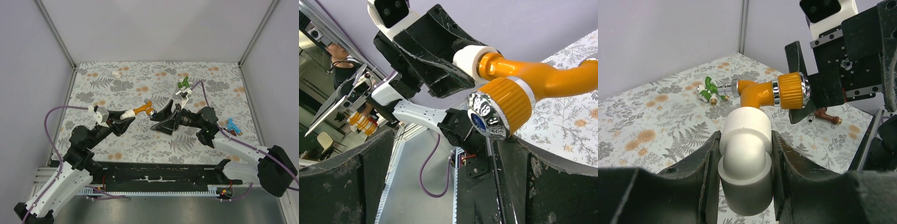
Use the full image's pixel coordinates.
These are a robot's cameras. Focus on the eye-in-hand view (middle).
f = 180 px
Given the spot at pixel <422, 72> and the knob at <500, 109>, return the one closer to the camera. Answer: The knob at <500, 109>
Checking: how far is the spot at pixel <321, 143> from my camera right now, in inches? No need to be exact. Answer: 187 inches
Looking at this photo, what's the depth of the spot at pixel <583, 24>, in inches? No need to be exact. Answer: 24 inches
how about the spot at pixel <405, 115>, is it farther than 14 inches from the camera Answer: Yes
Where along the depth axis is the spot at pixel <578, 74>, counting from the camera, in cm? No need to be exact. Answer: 11 centimeters
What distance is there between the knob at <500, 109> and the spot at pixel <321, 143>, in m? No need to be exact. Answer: 5.78 meters
